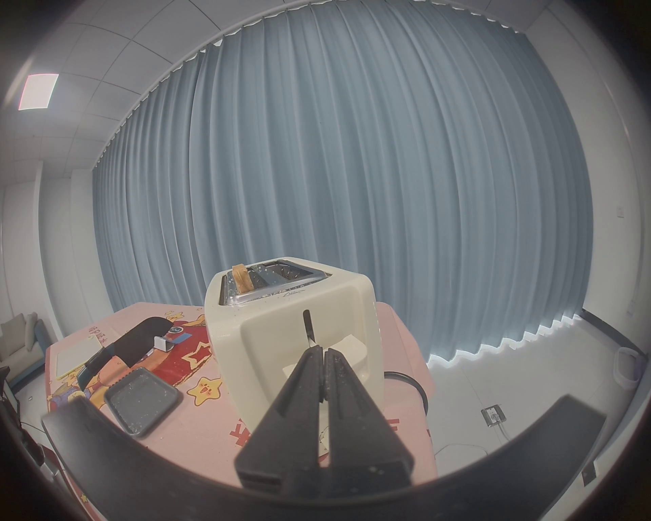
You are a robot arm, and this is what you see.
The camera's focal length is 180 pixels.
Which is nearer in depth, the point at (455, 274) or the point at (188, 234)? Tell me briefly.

The point at (455, 274).

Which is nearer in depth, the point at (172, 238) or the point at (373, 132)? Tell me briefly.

The point at (373, 132).

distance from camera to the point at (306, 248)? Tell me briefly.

It's 0.936 m away.

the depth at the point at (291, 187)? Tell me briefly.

I'd estimate 0.891 m.

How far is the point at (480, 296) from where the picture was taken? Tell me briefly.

Roughly 0.837 m.

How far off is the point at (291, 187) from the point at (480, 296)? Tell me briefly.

The distance is about 1.278 m.

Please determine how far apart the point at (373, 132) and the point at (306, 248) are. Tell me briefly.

About 0.714 m.

